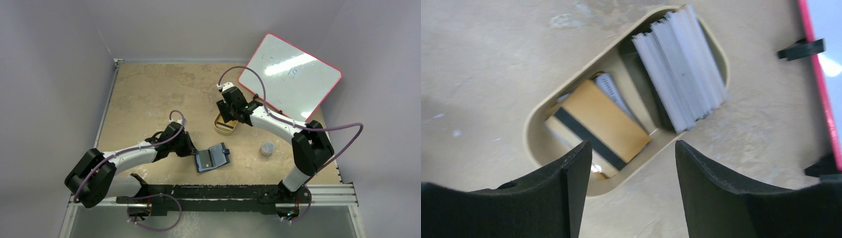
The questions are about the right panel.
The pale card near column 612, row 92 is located 8 cm from the end effector's fingertips.
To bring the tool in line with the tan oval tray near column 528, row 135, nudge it left.
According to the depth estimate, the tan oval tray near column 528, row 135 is 19 cm from the camera.
